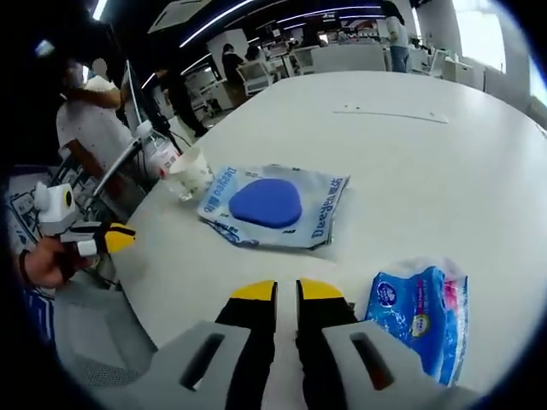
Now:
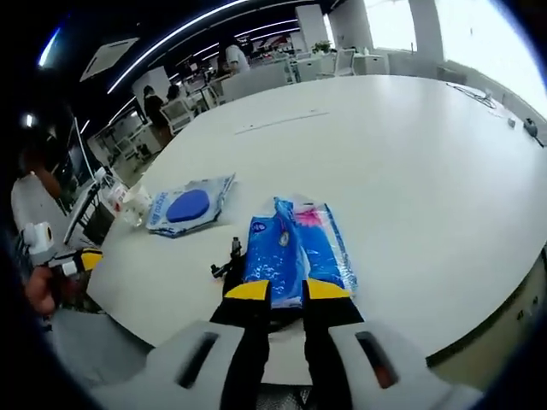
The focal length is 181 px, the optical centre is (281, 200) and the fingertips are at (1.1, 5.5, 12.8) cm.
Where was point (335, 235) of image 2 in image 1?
[464, 327]
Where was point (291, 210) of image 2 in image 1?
[442, 287]
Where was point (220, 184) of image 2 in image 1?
[324, 185]
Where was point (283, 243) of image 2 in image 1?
[416, 330]
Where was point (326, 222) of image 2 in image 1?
[464, 307]
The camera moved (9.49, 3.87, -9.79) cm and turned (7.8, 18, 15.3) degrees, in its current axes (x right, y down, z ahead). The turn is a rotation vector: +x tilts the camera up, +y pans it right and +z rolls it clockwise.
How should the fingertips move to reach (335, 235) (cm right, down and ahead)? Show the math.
Match in image 1: (464, 327)
Lens distortion: too large to triangulate
Estimated depth ≈ 19.5 cm
Right of the camera ≈ 6.1 cm
Down from the camera ≈ 4.0 cm
Offset = (right, down, depth) - fingertips = (6.1, 4.0, 19.5) - (1.1, 5.5, 12.8) = (5.0, -1.5, 6.7) cm
Is that point where the fingertips would close? no
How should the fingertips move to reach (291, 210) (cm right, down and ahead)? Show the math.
Match in image 1: (442, 287)
Lens distortion: too large to triangulate
Estimated depth ≈ 21.0 cm
Right of the camera = (x - centre x) * depth / focal length = (291 - 281) * 21.0 / 181 = 1.2 cm
Down from the camera = (y - centre y) * depth / focal length = (210 - 200) * 21.0 / 181 = 1.2 cm
Offset = (right, down, depth) - fingertips = (1.2, 1.2, 21.0) - (1.1, 5.5, 12.8) = (0.1, -4.3, 8.2) cm
Is that point where the fingertips would close? no
